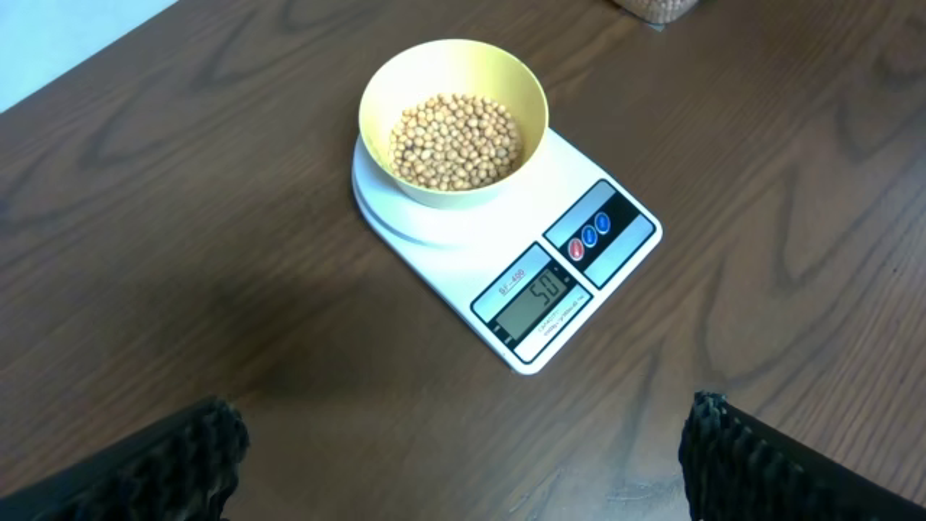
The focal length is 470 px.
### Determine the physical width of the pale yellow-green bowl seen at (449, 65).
Approximately 11.8 cm

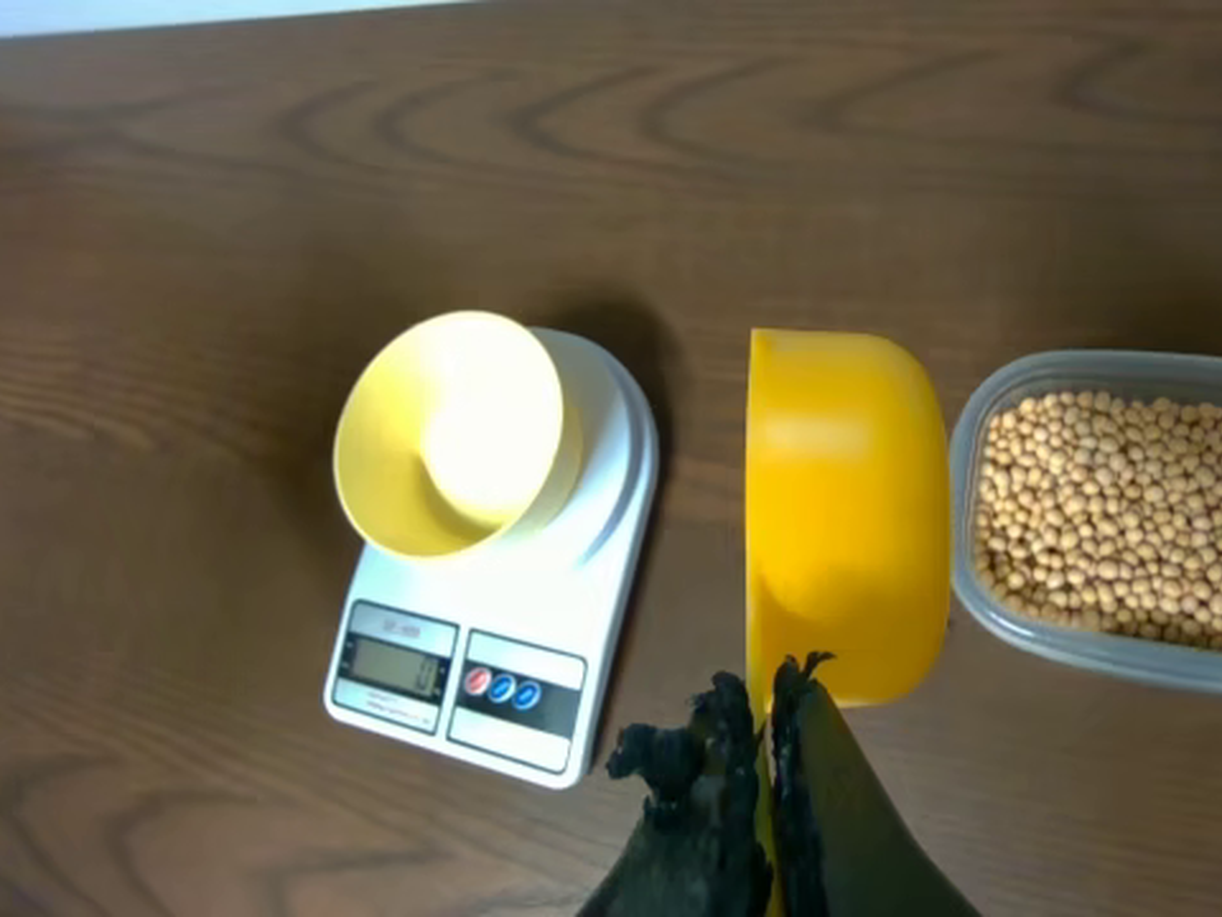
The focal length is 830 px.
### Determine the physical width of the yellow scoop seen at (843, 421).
Approximately 2.8 cm

